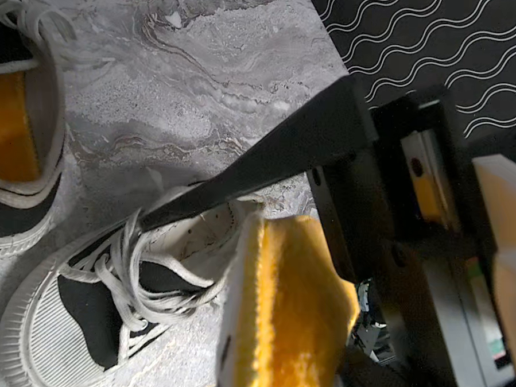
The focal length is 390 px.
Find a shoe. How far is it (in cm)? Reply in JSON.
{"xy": [126, 281], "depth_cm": 26.9}
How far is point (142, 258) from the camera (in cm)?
26.6
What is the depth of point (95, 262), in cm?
28.3
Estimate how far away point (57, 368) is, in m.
0.26
